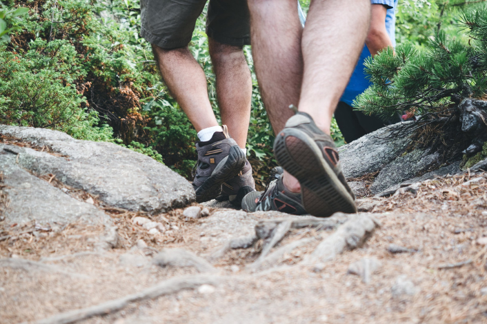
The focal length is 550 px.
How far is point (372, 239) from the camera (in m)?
1.176
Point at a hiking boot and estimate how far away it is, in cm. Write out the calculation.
Position in the image: (314, 166)
Edge pixels: (289, 119), (337, 210)
Span in pixels = √((337 - 289)² + (210 - 119)²) = 103 px
Actual span ≈ 25.0 cm
Distance = focal length · actual span / span in pixels = 550 · 25.0 / 103 = 133.5 cm
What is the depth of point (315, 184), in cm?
133.2
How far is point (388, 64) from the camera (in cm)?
187.1
